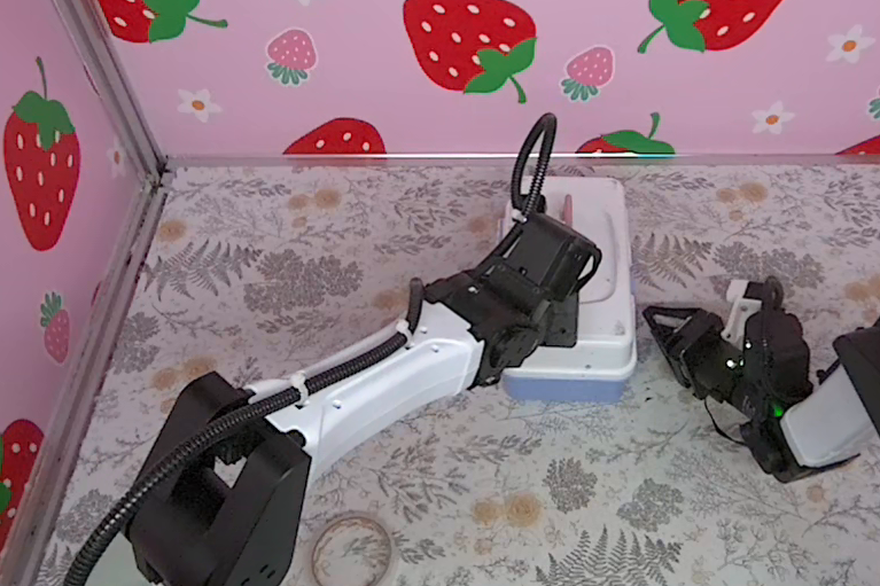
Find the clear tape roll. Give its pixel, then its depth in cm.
(349, 553), 88.2 cm
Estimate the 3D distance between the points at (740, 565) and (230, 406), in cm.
59.5
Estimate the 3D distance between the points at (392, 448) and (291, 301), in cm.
25.6
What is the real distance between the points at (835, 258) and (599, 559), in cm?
53.2
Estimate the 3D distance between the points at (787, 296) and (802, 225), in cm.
13.2
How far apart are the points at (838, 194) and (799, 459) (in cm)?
54.1
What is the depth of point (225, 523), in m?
0.477
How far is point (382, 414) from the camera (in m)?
0.570
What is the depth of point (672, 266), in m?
1.121
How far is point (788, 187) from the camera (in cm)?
121.3
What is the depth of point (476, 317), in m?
0.633
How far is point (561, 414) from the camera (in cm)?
98.3
